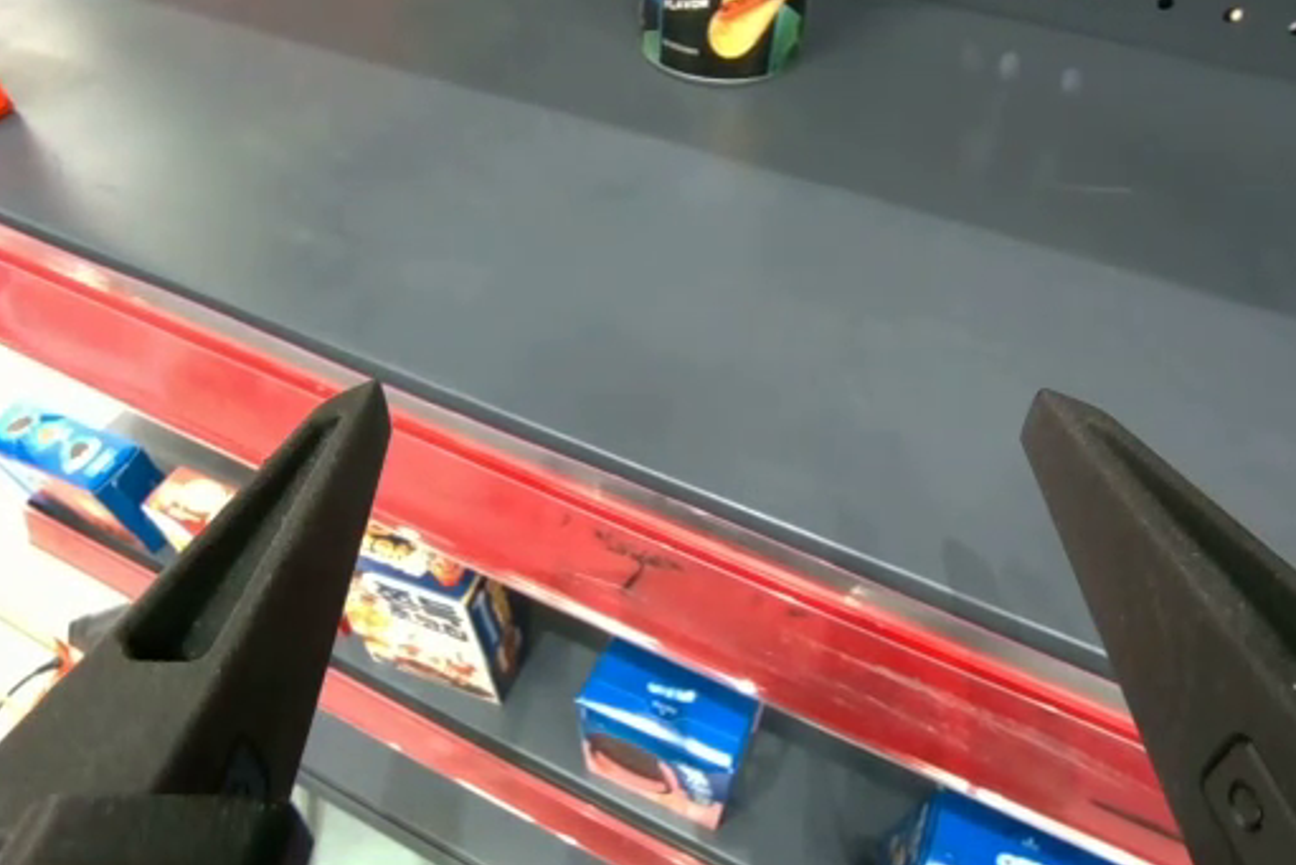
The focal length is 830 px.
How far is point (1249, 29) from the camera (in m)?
0.34
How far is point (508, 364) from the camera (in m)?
0.26
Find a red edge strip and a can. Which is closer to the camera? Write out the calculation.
Red edge strip: at (850, 668), depth ≈ 22.7 cm
Can: at (721, 29), depth ≈ 33.8 cm
Compare the depths: 22.7 < 33.8
Closer: red edge strip
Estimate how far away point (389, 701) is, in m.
0.57
